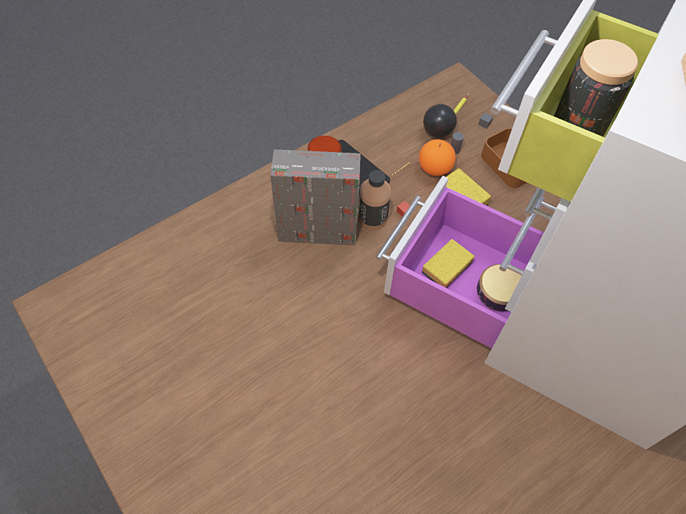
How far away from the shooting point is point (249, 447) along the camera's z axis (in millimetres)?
1067

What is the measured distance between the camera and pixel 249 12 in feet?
9.88

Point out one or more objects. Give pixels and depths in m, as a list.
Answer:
- cube [485,121]: 1.426 m
- bottle [374,201]: 1.214 m

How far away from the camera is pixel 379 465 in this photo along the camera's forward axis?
1055 mm

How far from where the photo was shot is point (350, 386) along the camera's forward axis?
44.28 inches

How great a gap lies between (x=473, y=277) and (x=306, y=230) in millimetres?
329

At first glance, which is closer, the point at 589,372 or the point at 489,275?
the point at 589,372

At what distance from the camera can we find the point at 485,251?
125.2 cm

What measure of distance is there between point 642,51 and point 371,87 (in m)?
2.05

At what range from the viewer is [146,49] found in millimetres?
2869

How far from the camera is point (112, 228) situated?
237.3 cm

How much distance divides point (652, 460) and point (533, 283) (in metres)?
0.43

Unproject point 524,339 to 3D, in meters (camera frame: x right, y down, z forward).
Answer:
(0.286, 0.130, 1.018)

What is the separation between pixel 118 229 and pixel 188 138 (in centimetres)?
48.6

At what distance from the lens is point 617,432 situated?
108.4cm

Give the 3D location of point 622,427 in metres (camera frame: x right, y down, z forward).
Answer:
(0.461, 0.282, 1.064)

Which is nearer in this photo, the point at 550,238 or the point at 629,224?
the point at 629,224
